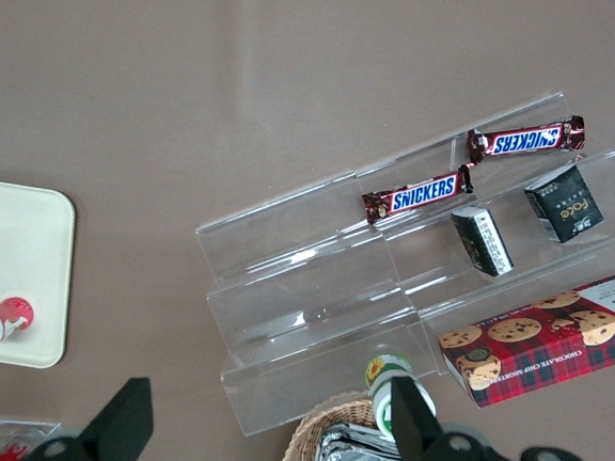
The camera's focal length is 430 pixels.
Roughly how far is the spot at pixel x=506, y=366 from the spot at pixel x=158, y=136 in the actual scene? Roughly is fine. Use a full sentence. The real-world distance between the spot at pixel x=506, y=366 and the spot at pixel x=158, y=136 is approximately 49 cm.
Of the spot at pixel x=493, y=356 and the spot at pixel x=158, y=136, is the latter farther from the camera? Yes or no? Yes
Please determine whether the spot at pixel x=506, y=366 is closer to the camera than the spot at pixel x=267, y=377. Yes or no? Yes
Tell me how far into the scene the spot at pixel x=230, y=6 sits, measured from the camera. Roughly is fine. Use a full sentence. The camera depth at the spot at pixel x=230, y=6 is 55 cm.
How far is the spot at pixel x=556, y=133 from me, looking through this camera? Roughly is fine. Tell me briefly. The depth of the spot at pixel x=556, y=133 is 52 cm.
